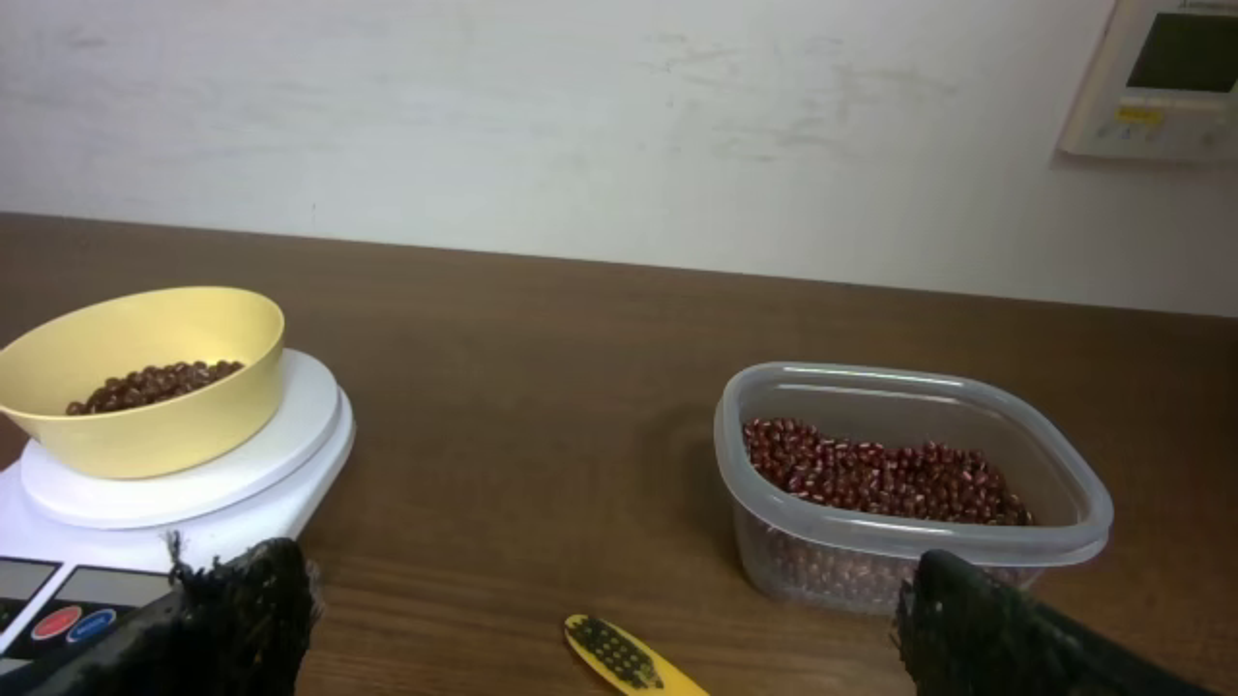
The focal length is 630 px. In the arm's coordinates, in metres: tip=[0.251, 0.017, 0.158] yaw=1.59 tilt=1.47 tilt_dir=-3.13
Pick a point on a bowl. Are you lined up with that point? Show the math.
Bowl: pixel (147, 418)
Going straight down, the gripper lands: below the image
Offset right in the image ≈ -0.191 m
Offset up in the image ≈ 0.145 m
Image right, in the arm's axes = (cos(yaw), sin(yaw)) = (cos(1.59), sin(1.59)) = (-0.019, 1.000)
Image up, in the arm's axes = (-sin(yaw), cos(yaw)) = (-1.000, -0.019)
Move = offset right · image right + offset up · image up = -0.191 · (-0.019, 1.000) + 0.145 · (-1.000, -0.019) = (-0.141, -0.194) m
Goal = tip + move = (0.251, 0.017) + (-0.141, -0.194) = (0.110, -0.177) m
Distance to move = √((-0.141)² + (-0.194)²) = 0.240 m
Lined up (within 0.02 m)? 0.240 ≥ 0.02, so no
